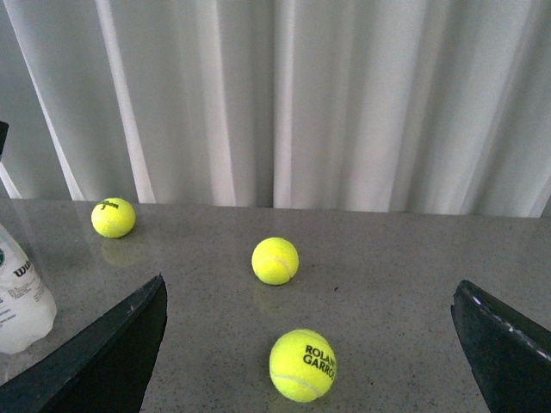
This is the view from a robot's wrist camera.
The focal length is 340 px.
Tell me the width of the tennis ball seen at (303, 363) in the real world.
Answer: ~2.6 in
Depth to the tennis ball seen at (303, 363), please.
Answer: ~12.9 in
